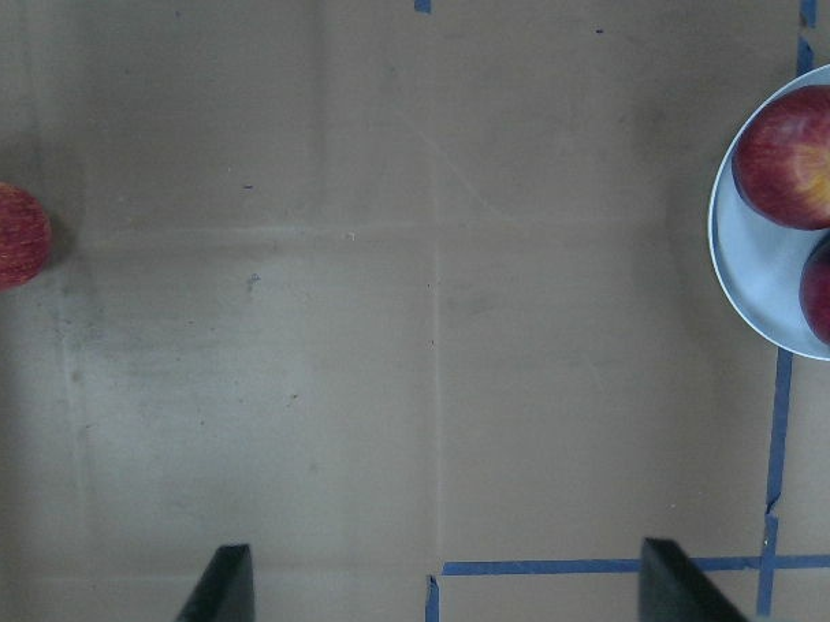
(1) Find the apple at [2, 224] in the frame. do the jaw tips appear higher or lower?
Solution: lower
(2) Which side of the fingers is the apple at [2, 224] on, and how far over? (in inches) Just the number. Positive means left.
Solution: +9.4
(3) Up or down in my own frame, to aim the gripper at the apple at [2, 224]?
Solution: up
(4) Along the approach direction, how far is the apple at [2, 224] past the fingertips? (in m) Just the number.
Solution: 0.214
